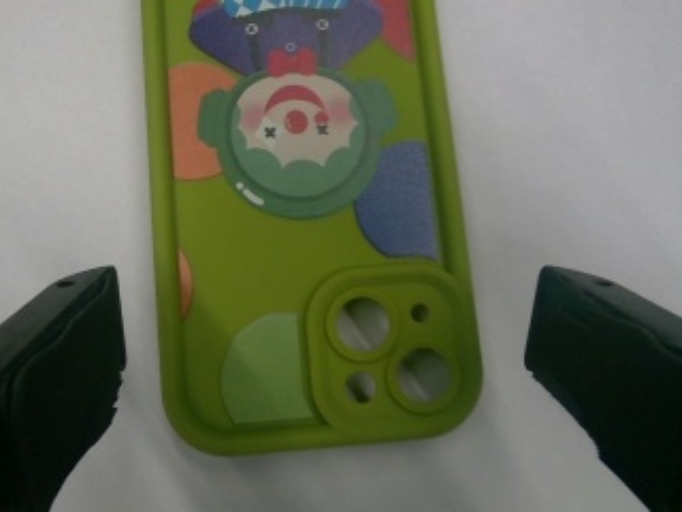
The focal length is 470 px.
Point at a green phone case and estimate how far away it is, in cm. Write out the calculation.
Position in the image: (316, 225)
Edges: (154, 229), (460, 210)
Apparent size = √((460 − 154)² + (229 − 210)²) = 307 px
Real size ≈ 7.7 cm
Depth = focal length × real size ÷ apparent size = 470 × 7.7 ÷ 307 = 11.8 cm
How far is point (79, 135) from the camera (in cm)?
12.7
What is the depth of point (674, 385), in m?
0.061
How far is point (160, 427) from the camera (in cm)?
11.9
